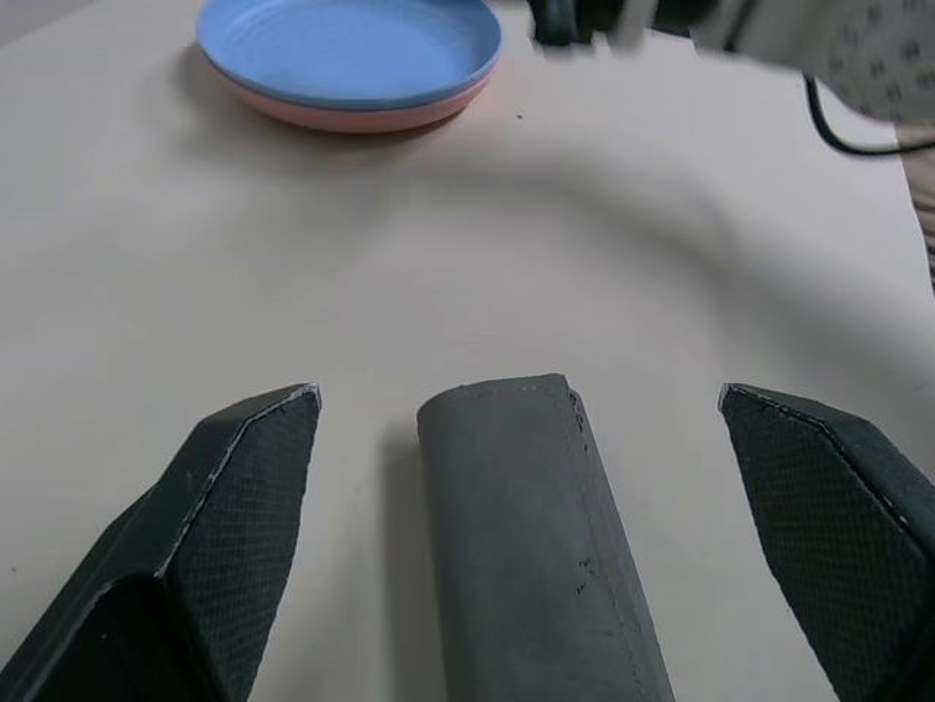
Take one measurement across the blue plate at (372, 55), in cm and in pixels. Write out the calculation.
Real size ≈ 17.7 cm
Edges: (208, 55), (495, 55)
Size in the image = 495 - 208 = 287 px
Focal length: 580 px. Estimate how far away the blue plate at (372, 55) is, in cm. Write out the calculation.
Depth = focal length * real size / size in the image = 580 * 17.7 / 287 = 35.8 cm
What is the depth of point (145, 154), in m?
0.32
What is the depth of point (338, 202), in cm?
30.7
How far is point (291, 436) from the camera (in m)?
0.09
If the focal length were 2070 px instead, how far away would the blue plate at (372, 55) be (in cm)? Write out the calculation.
Depth = focal length * real size / size in the image = 2070 * 17.7 / 287 = 127.7 cm
